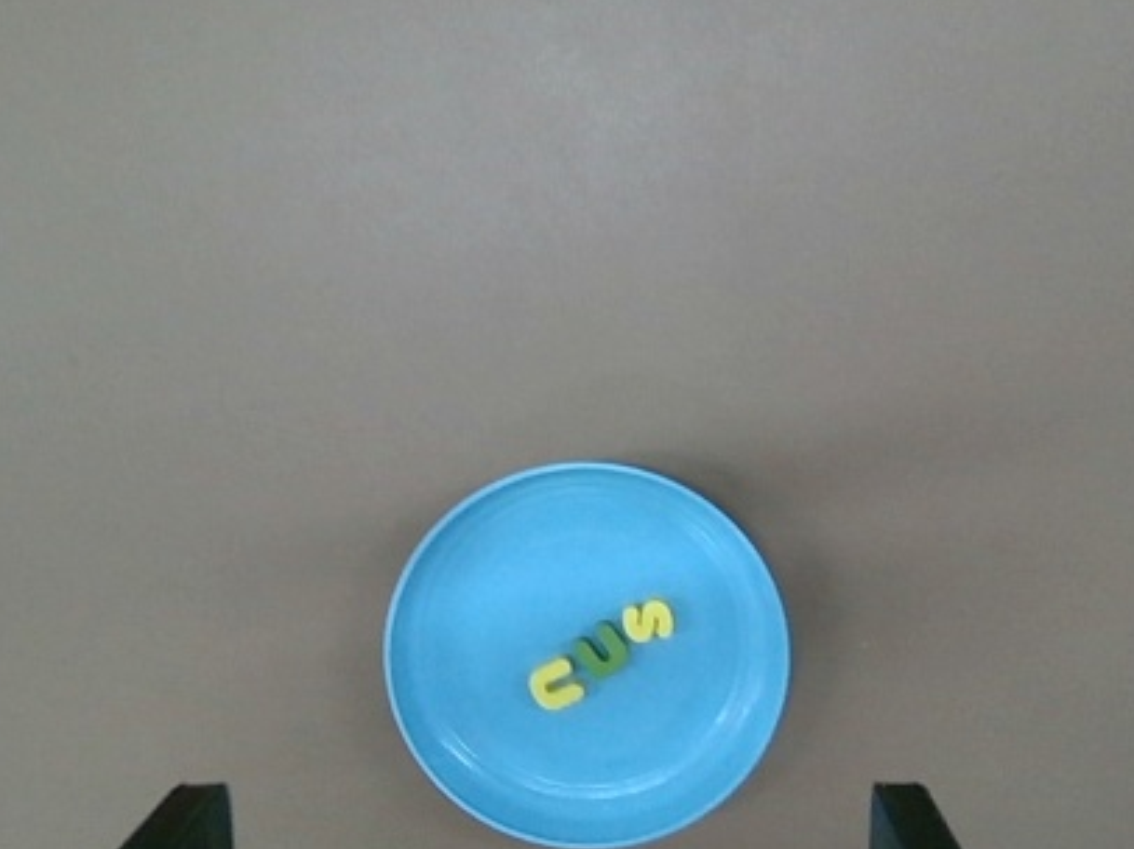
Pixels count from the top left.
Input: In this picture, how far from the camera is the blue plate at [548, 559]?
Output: ~0.542 m
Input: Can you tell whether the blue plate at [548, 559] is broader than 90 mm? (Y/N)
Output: Y
